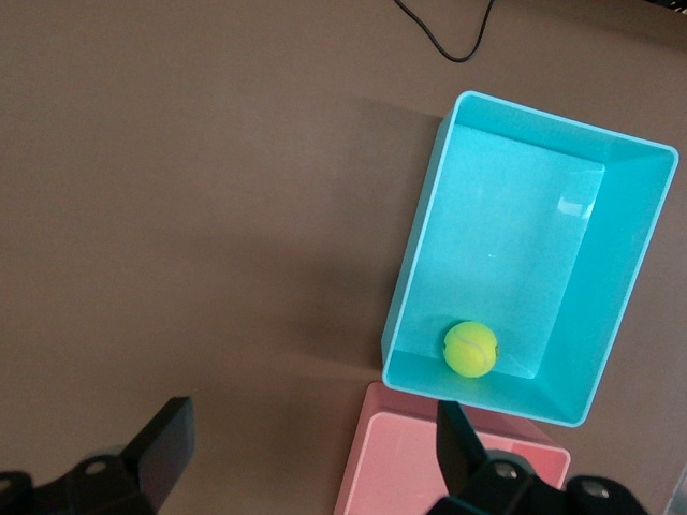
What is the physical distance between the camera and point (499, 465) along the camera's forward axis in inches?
4.20

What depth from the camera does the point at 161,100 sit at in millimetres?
492

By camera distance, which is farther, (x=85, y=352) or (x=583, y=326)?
(x=85, y=352)

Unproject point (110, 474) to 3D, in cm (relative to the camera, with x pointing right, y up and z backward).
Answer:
(-6.0, -5.5, -10.4)

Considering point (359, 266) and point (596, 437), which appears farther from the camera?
point (596, 437)

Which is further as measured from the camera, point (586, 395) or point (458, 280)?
point (458, 280)

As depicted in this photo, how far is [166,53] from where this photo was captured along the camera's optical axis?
0.484 metres

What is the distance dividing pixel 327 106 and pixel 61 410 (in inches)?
20.67

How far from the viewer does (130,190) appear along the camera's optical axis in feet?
1.661

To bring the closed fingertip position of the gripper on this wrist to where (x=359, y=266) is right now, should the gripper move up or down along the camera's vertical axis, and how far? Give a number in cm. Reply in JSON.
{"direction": "up", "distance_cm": 5.0}

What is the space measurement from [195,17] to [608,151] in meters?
0.500

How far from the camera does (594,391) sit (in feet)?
1.501

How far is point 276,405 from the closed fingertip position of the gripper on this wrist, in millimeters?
422

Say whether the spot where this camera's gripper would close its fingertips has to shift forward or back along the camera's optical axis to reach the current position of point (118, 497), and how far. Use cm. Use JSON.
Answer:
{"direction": "back", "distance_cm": 6.9}

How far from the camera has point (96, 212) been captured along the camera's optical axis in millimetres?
509

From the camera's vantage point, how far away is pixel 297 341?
1.781 ft

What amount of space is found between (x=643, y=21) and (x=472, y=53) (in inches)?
8.29

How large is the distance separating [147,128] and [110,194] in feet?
0.309

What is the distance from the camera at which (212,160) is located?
1.656 feet

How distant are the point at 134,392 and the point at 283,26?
498mm

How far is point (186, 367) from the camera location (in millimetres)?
542

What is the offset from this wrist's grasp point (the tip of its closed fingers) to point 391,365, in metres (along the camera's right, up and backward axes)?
(0.065, -0.068, -0.337)

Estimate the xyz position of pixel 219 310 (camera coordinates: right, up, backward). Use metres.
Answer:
(-0.163, -0.066, -0.533)

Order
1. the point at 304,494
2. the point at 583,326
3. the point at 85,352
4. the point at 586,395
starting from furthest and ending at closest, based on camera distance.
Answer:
the point at 304,494 > the point at 85,352 > the point at 583,326 > the point at 586,395

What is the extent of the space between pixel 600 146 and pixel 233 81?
429 mm

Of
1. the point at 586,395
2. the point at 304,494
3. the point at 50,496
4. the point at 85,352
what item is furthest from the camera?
the point at 304,494

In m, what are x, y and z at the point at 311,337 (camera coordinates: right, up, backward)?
(-0.045, -0.102, -0.542)
